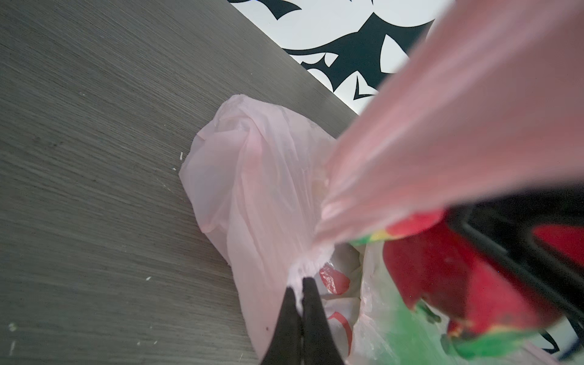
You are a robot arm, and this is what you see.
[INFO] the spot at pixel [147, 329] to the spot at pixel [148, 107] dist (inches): 8.3
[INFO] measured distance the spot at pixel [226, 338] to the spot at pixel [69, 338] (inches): 4.3
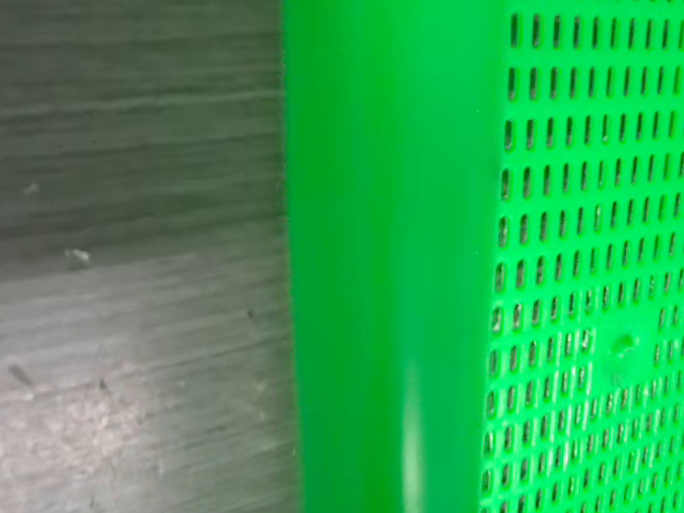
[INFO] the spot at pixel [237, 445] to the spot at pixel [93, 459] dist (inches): 1.3
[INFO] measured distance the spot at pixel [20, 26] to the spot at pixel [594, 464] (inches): 7.1
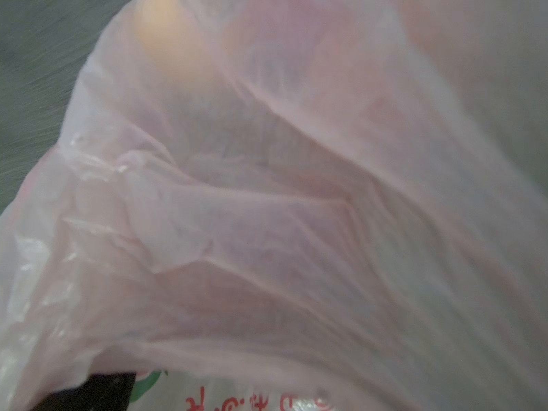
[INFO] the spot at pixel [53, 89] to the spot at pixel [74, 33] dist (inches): 2.6
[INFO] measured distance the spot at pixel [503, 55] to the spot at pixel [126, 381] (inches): 8.5
